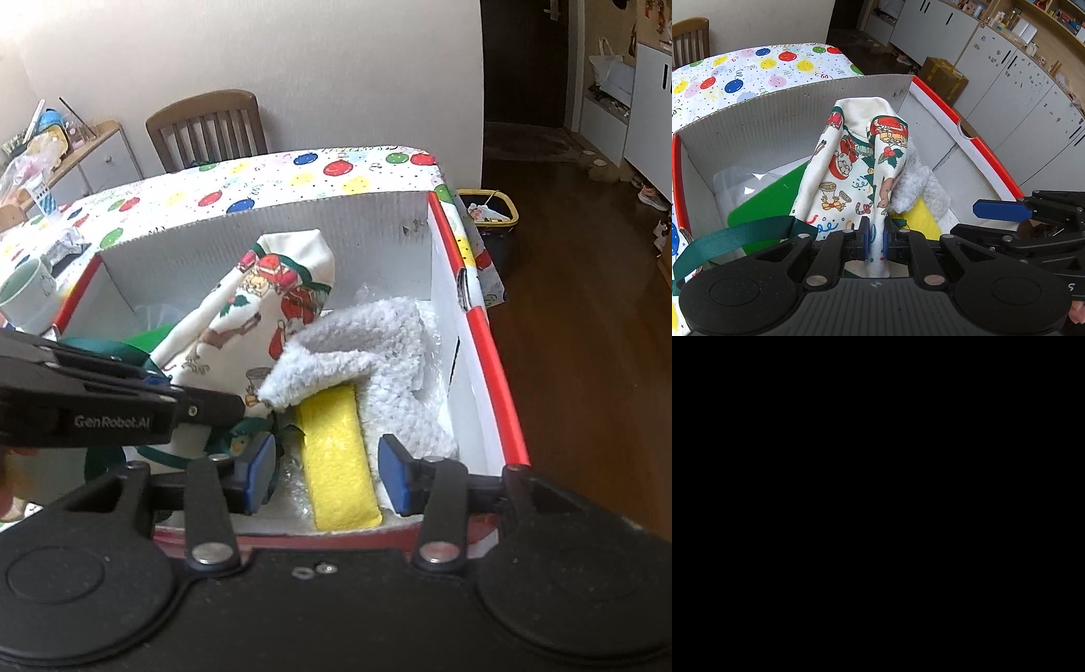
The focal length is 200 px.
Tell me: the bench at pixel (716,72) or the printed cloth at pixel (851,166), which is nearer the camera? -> printed cloth
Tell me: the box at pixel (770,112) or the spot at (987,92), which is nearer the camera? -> box at pixel (770,112)
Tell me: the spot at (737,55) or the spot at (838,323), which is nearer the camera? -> spot at (838,323)
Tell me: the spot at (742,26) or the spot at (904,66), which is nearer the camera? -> spot at (742,26)
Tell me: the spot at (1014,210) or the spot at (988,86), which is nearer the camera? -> spot at (1014,210)
